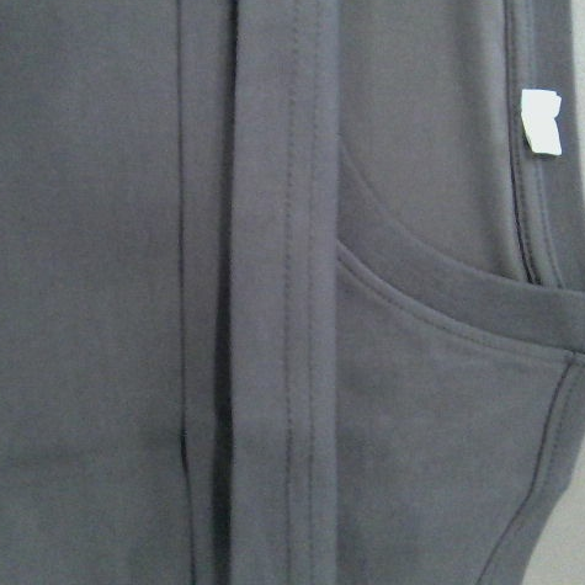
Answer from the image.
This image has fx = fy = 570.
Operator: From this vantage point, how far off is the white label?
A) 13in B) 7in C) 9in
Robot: B)
